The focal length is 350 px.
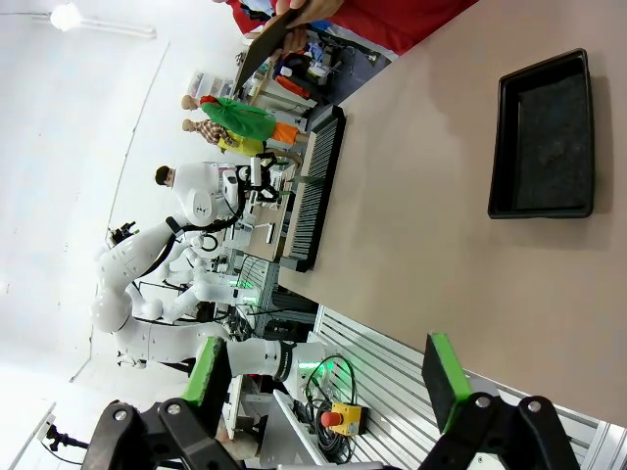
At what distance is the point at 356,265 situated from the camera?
2.392 feet

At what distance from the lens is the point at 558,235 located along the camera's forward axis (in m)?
0.309

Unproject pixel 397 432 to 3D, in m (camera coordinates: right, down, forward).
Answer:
(0.179, 0.413, 0.680)

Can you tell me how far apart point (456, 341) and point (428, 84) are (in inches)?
18.32

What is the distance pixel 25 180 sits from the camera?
401.0 cm

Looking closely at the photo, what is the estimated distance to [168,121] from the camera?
4.808 metres

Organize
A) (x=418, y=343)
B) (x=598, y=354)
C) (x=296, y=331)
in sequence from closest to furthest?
(x=598, y=354)
(x=418, y=343)
(x=296, y=331)

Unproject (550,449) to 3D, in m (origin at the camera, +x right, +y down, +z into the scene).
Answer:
(0.065, 0.057, 0.070)

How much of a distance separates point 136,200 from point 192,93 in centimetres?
183.8

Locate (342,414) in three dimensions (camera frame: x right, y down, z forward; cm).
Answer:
(6.6, 41.8, 78.8)

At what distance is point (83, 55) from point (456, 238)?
19.866 ft

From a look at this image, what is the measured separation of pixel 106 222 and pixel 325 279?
4923mm

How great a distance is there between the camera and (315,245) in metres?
0.946

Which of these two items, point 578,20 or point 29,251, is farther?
point 29,251

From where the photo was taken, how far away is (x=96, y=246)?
15.098 feet

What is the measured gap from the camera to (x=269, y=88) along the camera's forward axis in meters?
4.601

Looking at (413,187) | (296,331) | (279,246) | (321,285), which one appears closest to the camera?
(413,187)

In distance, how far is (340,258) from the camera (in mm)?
810

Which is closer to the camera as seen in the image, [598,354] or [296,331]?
[598,354]

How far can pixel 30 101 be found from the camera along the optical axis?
386.6 cm

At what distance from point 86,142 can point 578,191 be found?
18.672 ft

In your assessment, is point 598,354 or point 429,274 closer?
point 598,354

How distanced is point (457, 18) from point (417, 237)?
431mm
